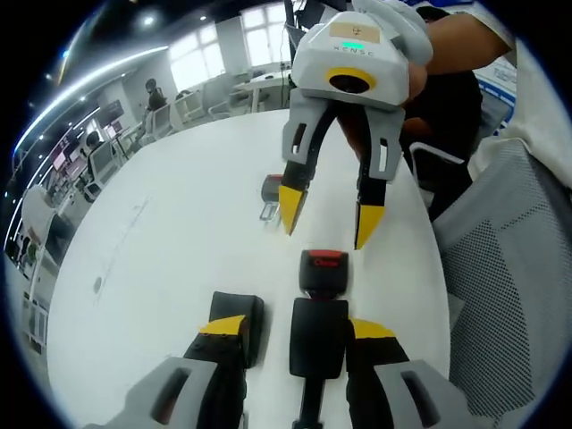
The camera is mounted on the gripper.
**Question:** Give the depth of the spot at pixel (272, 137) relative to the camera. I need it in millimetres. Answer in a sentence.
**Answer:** It's roughly 437 mm from the lens.

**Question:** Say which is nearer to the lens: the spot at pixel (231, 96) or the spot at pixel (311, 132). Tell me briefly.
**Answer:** Closer: the spot at pixel (311, 132)

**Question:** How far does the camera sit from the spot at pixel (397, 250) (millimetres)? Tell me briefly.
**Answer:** About 215 mm from the camera.

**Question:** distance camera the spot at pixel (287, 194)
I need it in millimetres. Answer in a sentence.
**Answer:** The depth is 167 mm.

